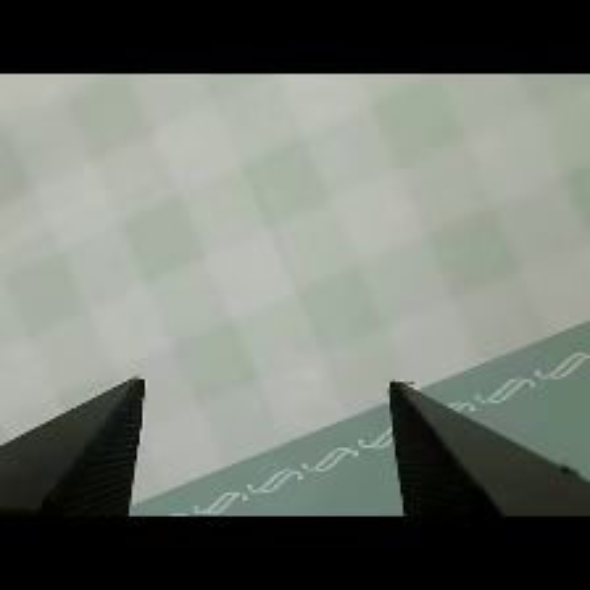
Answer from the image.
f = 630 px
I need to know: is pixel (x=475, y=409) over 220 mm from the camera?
yes
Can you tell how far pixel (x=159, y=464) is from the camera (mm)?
370 mm
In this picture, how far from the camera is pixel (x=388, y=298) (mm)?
350 mm
